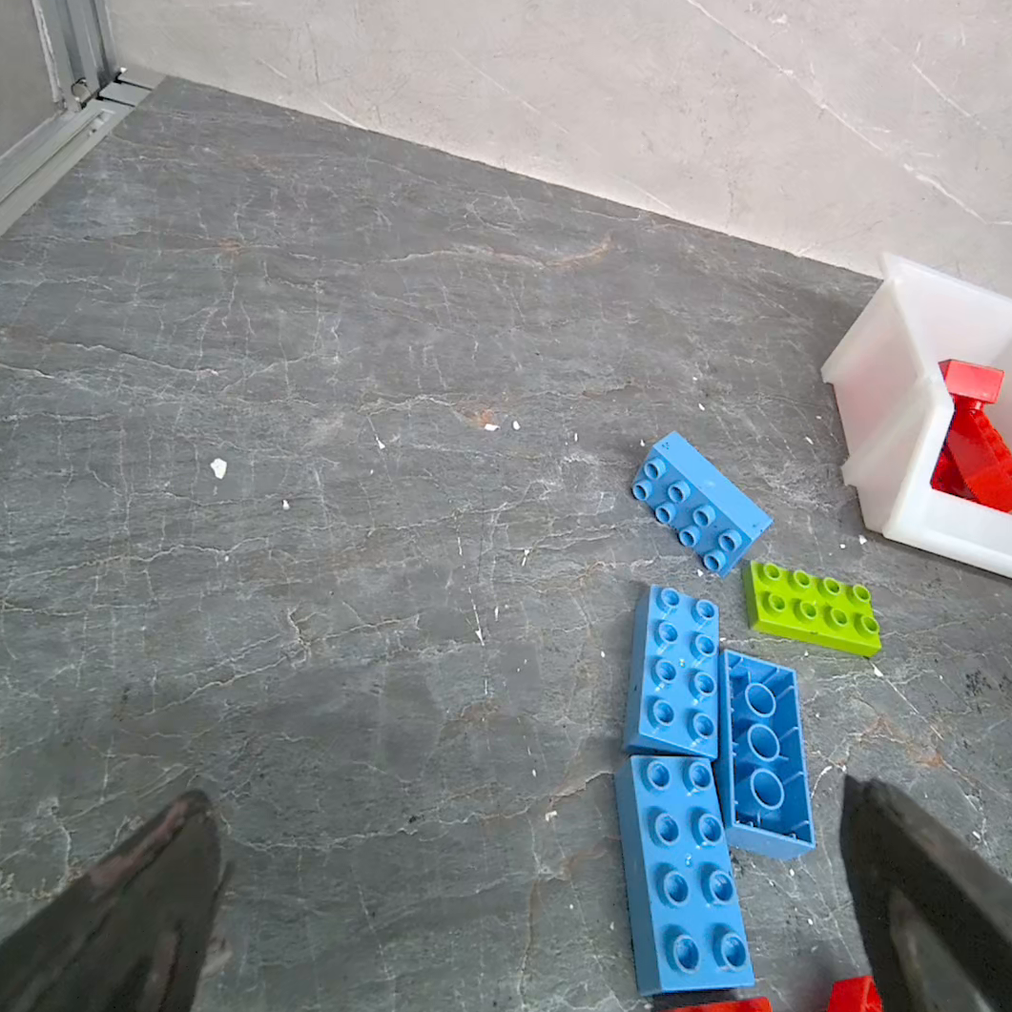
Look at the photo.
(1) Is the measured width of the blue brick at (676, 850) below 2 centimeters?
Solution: no
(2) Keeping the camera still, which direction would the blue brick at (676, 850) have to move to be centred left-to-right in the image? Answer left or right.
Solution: left
